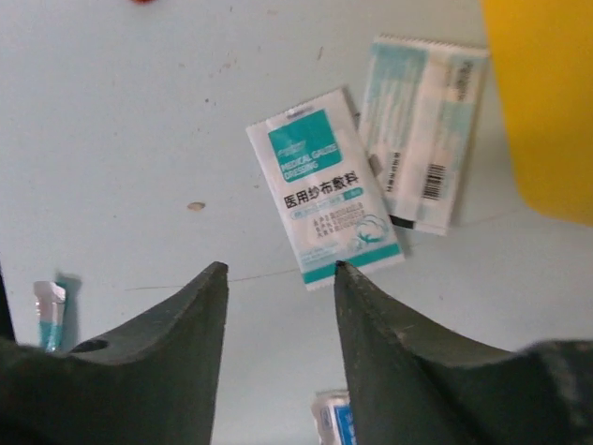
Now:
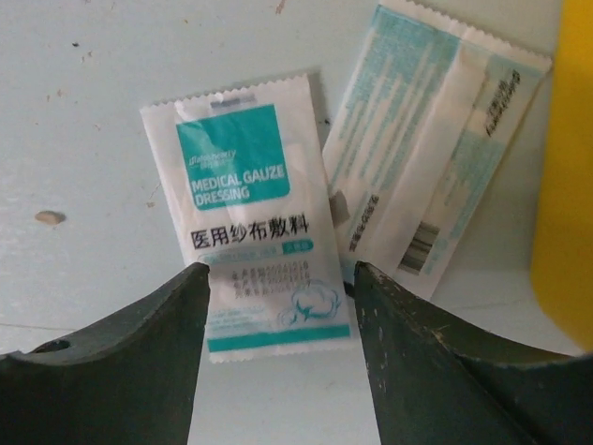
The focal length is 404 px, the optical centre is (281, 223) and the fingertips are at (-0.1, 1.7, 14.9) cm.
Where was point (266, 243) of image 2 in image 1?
[332, 195]
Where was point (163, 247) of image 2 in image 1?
[267, 212]
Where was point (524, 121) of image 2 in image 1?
[483, 87]
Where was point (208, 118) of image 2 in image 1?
[286, 125]
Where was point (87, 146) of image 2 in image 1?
[216, 157]
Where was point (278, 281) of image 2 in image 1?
[344, 220]
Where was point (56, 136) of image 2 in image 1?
[197, 155]
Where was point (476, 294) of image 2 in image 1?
[486, 207]
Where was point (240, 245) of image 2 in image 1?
[316, 200]
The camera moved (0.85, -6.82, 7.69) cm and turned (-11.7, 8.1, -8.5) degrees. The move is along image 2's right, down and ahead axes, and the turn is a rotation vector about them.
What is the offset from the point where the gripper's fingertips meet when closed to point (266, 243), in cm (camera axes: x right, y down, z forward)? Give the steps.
Same point in image 1: (332, 195)
Lens distortion: small
With the camera's turn undone = (332, 195) rotated by (11.7, -8.1, 8.5) degrees = (285, 114)
Disparity in y = 114 - 243 = -129 px
Pixels from centre = 114 - 223 = -109 px
Depth = (focal length * move down - pixels from centre * move ahead) / disparity = (404 * (-6.82) - (-109) * 7.69) / (-129) = (-2755.28 - (-838.21)) / (-129) = -1917.07 / (-129) = 14.9 cm
Right of the camera = (x - centre x) * depth / focal length = (266 - 281) * 14.9 / 404 = -0.6 cm
Down from the camera = (y - centre y) * depth / focal length = (243 - 223) * 14.9 / 404 = 0.7 cm
From the fingertips = (right, down, depth) - fingertips = (-0.6, 0.7, 14.9) - (-0.1, 1.7, 14.9) = (-0.5, -1.0, 0.0) cm
Is that point where the fingertips would close? maybe
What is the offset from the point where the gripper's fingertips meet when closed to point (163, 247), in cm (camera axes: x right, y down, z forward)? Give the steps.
Same point in image 1: (267, 212)
Lens distortion: small
With the camera's turn undone = (267, 212) rotated by (11.7, -8.1, 8.5) degrees = (216, 121)
Disparity in y = 121 - 247 = -126 px
Pixels from centre = 121 - 223 = -102 px
Depth = (focal length * move down - pixels from centre * move ahead) / disparity = (404 * (-6.82) - (-102) * 7.69) / (-126) = (-2755.28 - (-784.38)) / (-126) = -1970.9 / (-126) = 15.6 cm
Right of the camera = (x - centre x) * depth / focal length = (163 - 281) * 15.6 / 404 = -4.6 cm
Down from the camera = (y - centre y) * depth / focal length = (247 - 223) * 15.6 / 404 = 0.9 cm
From the fingertips = (right, down, depth) - fingertips = (-4.6, 0.9, 15.6) - (-0.1, 1.7, 14.9) = (-4.5, -0.8, 0.7) cm
Is that point where the fingertips would close? maybe
